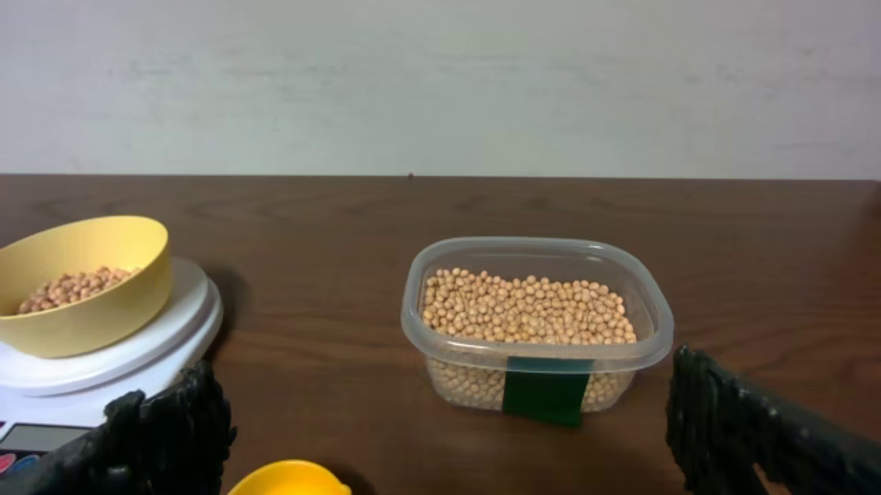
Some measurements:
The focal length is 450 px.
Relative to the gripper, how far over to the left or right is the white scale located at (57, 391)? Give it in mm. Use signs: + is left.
234

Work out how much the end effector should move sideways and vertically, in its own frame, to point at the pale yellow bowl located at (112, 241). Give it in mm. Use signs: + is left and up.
(251, -68)

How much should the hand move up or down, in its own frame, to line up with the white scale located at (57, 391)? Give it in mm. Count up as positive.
-123

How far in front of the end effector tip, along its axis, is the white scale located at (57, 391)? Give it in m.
0.137

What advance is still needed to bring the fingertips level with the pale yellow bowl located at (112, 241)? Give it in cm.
23.8

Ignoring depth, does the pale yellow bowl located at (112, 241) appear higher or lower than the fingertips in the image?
higher

